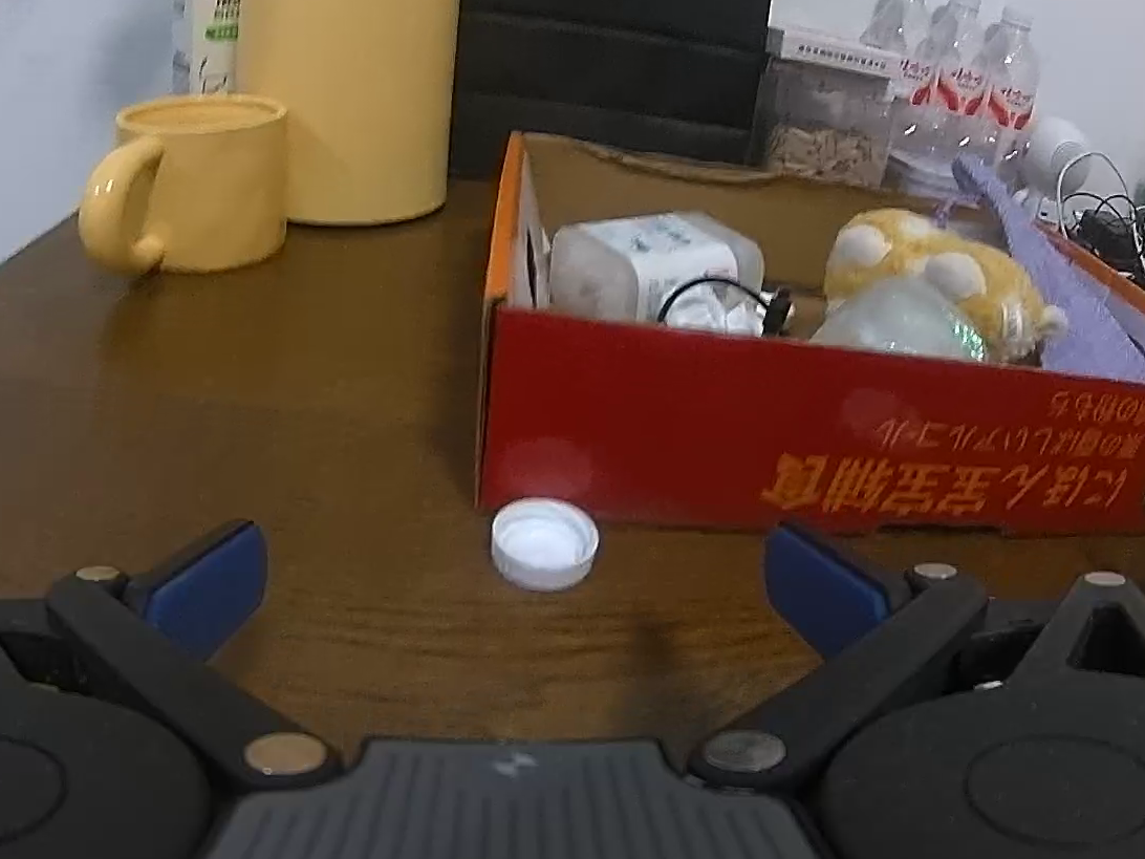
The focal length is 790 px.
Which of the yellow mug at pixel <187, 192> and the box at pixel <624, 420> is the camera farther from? the yellow mug
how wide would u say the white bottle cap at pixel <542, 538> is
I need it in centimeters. 3.0cm
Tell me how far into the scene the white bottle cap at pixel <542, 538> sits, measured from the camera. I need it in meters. 0.214m
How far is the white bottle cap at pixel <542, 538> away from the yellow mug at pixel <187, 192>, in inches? 10.1in
